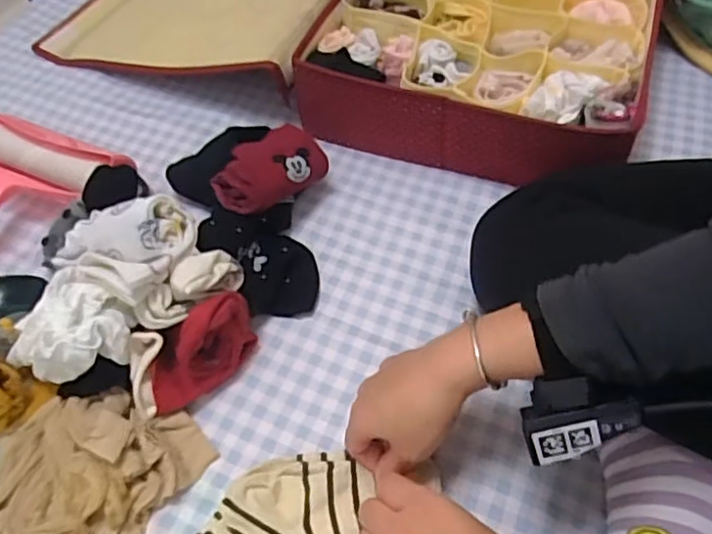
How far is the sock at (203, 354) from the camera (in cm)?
47.6
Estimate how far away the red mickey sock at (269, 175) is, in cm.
58.9
